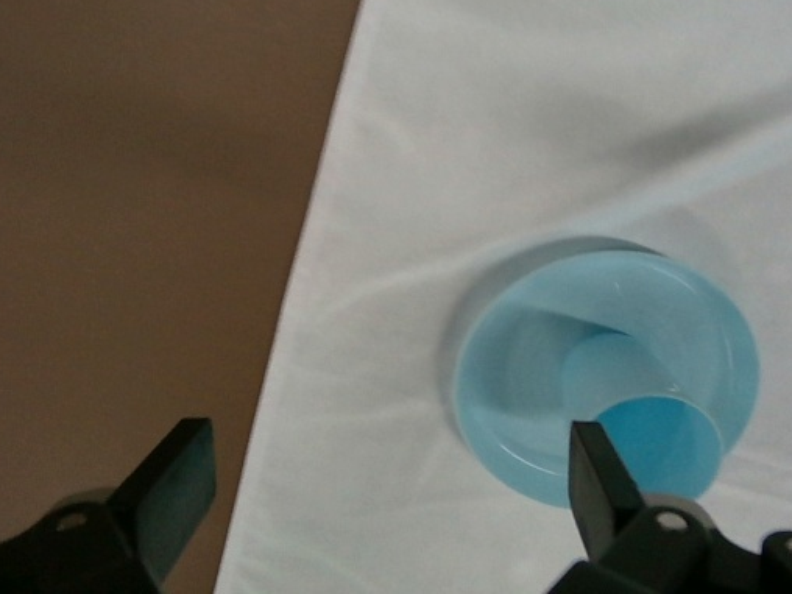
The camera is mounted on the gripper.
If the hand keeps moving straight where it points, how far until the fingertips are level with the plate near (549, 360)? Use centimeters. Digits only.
21.1
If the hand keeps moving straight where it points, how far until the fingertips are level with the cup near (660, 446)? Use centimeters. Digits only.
16.1
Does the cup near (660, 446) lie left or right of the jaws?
right
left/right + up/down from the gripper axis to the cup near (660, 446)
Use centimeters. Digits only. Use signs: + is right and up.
[13.7, -7.3]
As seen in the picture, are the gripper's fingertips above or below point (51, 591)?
above
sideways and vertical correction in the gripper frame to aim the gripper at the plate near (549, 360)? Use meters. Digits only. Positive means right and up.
[0.085, -0.041]
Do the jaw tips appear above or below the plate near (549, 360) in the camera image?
below
